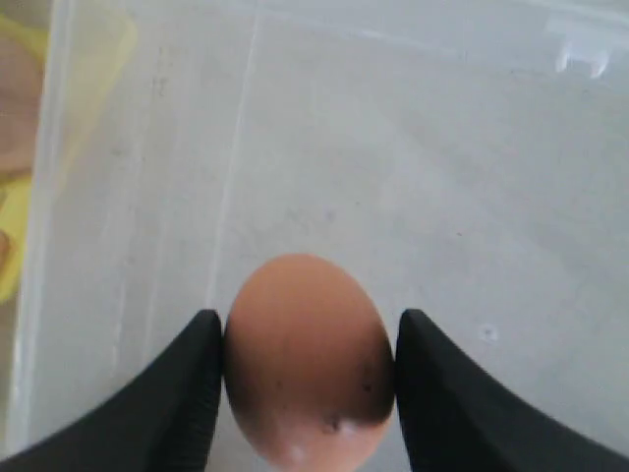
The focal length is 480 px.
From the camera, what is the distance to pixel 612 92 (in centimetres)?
19.1

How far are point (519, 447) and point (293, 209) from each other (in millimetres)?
149

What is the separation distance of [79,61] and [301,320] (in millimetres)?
165

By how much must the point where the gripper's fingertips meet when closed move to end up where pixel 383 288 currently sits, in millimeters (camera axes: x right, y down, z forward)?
(30, -1, 83)

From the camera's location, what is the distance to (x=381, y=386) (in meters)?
0.109

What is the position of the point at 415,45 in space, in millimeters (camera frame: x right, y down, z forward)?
(41, -68, 196)

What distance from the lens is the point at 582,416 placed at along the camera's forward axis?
0.199 m

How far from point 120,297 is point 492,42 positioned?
189mm

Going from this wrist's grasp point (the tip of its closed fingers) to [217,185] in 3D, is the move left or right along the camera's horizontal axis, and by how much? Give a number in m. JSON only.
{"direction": "left", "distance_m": 0.040}

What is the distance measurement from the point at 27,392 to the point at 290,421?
178 mm

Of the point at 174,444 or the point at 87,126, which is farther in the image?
the point at 87,126

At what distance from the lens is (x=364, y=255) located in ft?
0.668

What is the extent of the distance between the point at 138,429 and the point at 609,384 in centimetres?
19.6

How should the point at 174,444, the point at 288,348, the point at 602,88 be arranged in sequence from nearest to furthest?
the point at 174,444 < the point at 288,348 < the point at 602,88

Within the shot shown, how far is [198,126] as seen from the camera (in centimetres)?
20.6

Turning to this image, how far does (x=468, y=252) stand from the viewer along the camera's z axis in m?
0.200

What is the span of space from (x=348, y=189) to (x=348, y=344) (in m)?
0.104

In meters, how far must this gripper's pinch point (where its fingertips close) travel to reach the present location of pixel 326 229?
0.088

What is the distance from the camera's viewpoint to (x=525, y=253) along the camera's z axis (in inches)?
7.78

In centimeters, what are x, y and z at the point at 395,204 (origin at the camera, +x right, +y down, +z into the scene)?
(3.4, -0.5, 20.1)

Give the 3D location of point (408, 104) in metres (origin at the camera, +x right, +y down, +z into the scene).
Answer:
(0.039, -0.045, 0.198)

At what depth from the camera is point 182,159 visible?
0.208 meters

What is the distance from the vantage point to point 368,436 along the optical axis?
10.7cm

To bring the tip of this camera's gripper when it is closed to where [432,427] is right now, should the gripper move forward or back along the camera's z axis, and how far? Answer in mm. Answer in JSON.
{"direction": "back", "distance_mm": 30}

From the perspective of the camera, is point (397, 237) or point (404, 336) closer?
point (404, 336)

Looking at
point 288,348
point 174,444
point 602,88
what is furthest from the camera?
point 602,88

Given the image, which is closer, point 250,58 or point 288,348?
point 288,348
